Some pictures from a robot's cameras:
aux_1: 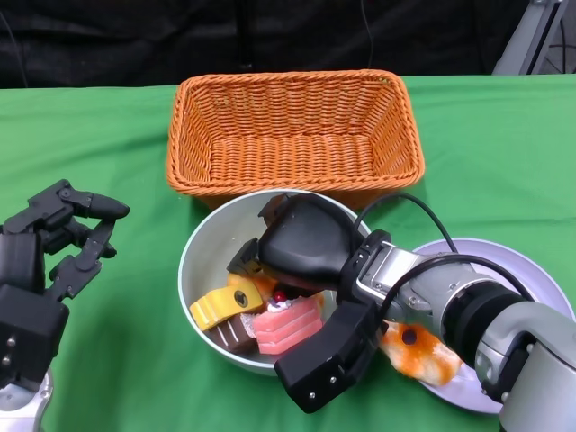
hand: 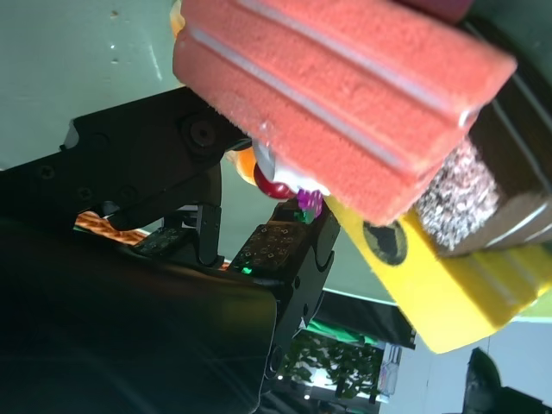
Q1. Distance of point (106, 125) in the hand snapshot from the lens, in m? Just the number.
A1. 0.07

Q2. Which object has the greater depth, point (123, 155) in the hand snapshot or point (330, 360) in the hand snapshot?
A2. point (330, 360) in the hand snapshot

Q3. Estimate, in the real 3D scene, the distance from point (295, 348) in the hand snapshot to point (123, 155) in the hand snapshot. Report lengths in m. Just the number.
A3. 4.09

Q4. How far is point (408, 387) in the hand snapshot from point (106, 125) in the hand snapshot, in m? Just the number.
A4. 2.62

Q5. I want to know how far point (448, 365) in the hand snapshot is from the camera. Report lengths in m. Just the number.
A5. 2.03

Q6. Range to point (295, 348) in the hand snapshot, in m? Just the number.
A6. 3.81

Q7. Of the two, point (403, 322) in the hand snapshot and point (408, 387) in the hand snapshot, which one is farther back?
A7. point (408, 387) in the hand snapshot

